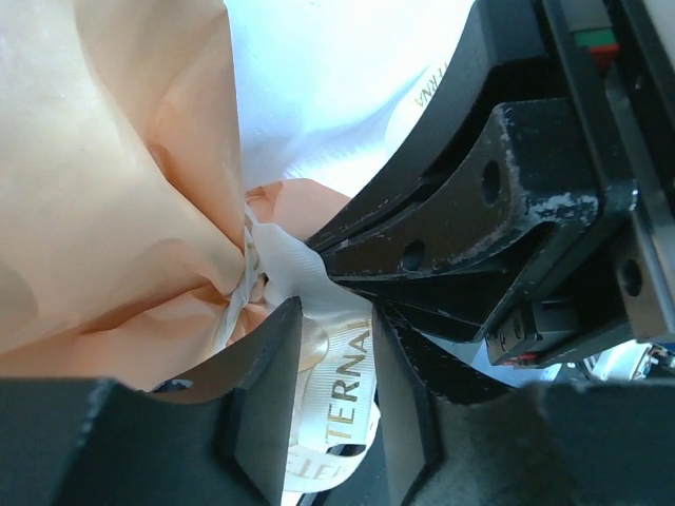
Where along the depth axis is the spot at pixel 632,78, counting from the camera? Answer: Close to 0.072 metres.
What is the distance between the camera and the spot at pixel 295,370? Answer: Roughly 0.145 metres.
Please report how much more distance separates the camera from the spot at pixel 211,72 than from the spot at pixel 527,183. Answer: Around 0.058 metres deeper.
